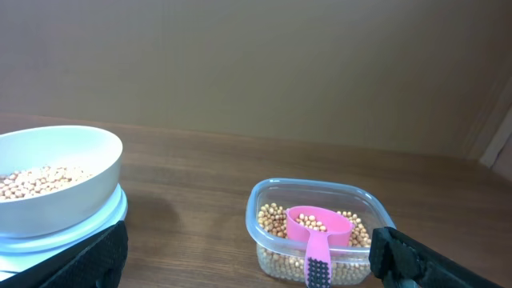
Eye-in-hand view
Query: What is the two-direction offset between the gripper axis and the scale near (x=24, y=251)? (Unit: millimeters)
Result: Aligning the claw with the scale near (x=24, y=251) in the gripper's own frame takes 231 millimeters to the left and 135 millimeters down.
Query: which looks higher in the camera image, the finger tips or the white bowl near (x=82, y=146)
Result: In the camera image, the white bowl near (x=82, y=146) appears higher than the finger tips.
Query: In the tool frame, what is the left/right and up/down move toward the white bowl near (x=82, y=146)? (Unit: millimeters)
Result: The sideways and vertical offset from the gripper's axis to the white bowl near (x=82, y=146) is 241 millimeters to the left and 83 millimeters down.
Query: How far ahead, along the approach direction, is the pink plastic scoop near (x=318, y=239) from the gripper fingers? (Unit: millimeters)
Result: Approximately 117 millimeters.
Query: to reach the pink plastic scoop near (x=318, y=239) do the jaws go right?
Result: yes
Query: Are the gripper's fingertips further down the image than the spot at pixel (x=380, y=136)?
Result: Yes.
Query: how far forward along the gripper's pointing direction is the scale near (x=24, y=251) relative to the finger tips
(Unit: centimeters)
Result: Approximately 11.7 centimeters.
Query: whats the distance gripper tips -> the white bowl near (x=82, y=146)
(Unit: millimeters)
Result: Distance is 360 millimeters.
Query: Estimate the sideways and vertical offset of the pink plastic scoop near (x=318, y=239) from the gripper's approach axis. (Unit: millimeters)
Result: It's 62 millimeters to the right and 117 millimeters down.
